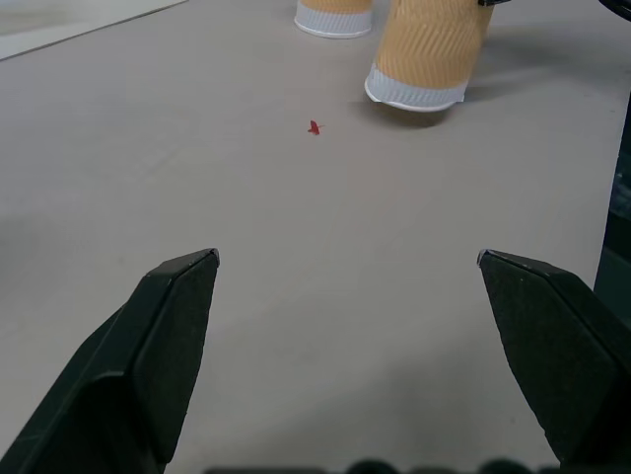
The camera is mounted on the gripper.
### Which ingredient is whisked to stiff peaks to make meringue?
Egg whites

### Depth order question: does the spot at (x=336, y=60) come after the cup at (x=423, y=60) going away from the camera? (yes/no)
yes

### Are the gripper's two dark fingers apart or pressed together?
The two fingers are apart, with a wide gap between them.

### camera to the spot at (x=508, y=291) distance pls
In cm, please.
8.8 centimeters

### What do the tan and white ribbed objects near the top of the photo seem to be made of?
Paper or cardboard

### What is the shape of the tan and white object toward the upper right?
A ribbed, tapered cylinder

